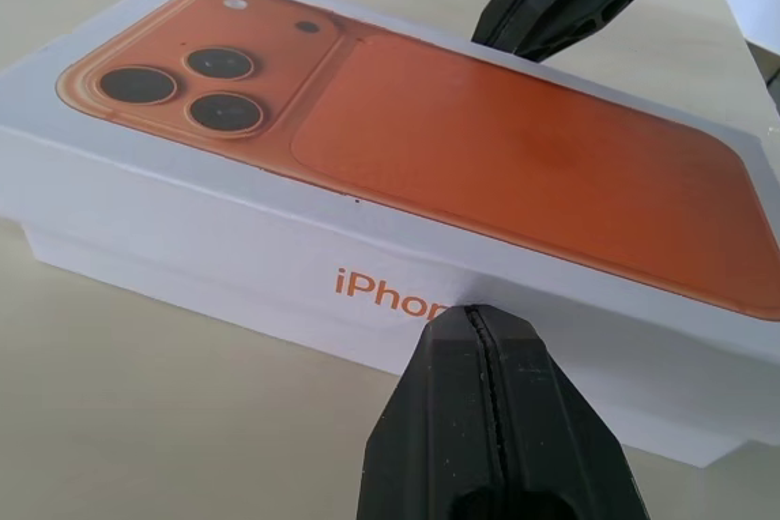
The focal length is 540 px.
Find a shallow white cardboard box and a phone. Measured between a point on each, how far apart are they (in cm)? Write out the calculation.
Shallow white cardboard box: pixel (213, 236), depth ≈ 10.3 cm
Phone: pixel (298, 90), depth ≈ 12.2 cm
Gap across the image ≈ 3.7 cm
Depth gap = 12.2 − 10.3 = 1.9 cm
Total distance = √(gap across the image² + depth gap²) = √(3.7² + 1.9²) = 4.2 cm
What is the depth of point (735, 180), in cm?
13.8
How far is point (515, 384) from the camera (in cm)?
6.7
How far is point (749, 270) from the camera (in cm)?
11.1
